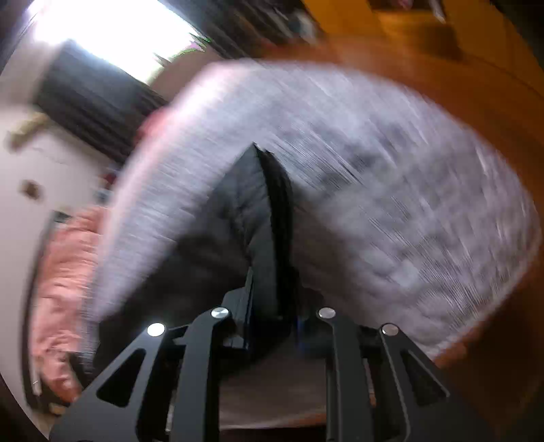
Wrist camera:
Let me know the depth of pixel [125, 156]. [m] 2.54 metres.
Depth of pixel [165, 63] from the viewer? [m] 2.04 metres.
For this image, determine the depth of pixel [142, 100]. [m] 2.20 metres.
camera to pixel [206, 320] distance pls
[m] 0.07 metres.
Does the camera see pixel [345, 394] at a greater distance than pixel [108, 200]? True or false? False.
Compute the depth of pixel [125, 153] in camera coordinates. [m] 2.51 metres.
